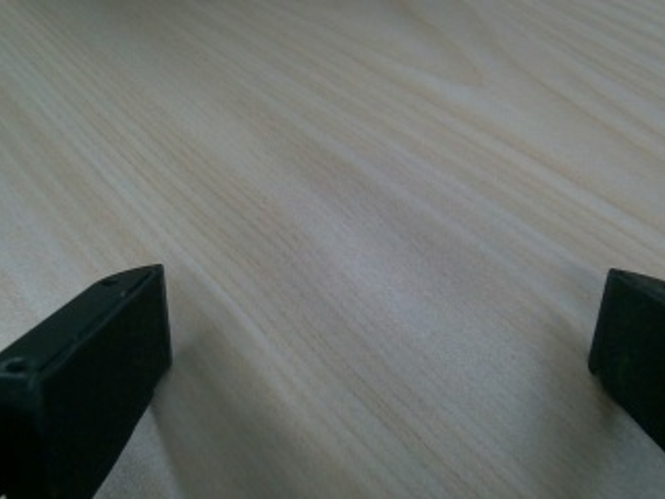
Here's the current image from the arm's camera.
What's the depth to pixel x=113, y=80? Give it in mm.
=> Close to 137 millimeters.
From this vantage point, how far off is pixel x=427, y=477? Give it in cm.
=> Around 9 centimeters.
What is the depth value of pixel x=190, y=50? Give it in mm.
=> Close to 143 millimeters.
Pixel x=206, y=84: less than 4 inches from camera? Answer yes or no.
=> No.
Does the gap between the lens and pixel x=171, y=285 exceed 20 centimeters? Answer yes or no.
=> No.
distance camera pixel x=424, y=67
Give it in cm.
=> 14 centimeters or so.
